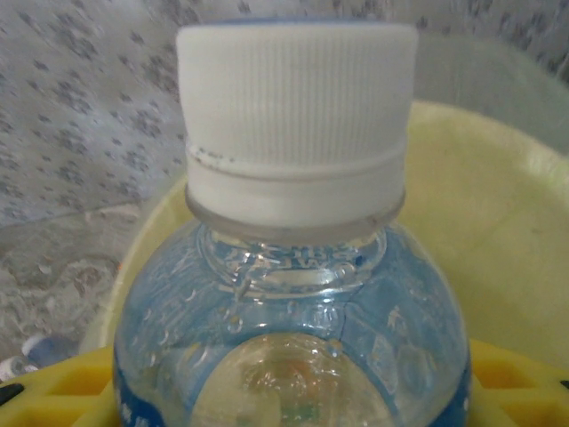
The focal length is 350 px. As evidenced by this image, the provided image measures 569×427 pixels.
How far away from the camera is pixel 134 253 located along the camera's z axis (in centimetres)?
20.0

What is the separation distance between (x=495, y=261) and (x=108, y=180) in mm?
546

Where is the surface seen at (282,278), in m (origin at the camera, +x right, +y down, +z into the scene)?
(-0.001, 0.012, 0.067)

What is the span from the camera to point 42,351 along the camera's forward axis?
0.472 meters

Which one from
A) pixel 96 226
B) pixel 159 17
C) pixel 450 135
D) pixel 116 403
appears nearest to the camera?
pixel 116 403

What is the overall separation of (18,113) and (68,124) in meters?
0.055

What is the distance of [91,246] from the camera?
1.944 feet

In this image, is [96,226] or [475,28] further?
[96,226]

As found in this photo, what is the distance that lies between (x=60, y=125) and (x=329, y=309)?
0.508 meters

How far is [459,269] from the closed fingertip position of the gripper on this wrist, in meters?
0.272

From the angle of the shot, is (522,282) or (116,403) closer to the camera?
(116,403)

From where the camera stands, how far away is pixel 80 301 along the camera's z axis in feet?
1.798

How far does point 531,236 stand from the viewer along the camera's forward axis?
213mm

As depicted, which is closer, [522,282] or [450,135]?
[450,135]

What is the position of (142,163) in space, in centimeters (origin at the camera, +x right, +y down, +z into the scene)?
(-21.9, -7.7, 52.9)

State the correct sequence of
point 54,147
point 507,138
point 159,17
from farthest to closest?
point 54,147 → point 159,17 → point 507,138

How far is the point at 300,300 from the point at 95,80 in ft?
1.412

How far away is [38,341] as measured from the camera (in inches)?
19.20

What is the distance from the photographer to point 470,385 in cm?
6.1

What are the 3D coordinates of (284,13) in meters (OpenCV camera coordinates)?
(-0.001, -0.199, 0.343)

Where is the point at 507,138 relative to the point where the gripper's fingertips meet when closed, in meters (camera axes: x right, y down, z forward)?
(0.117, -0.076, 0.090)

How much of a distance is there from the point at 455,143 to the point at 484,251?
10.2cm

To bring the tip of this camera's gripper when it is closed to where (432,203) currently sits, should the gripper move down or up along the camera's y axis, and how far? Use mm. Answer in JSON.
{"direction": "up", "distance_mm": 44}

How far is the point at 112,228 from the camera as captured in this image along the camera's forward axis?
601mm

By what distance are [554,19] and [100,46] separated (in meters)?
0.482

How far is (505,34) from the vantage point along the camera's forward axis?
1.248 ft

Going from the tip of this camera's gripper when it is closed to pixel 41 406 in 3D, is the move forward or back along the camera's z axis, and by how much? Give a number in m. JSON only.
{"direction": "back", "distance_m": 0.035}
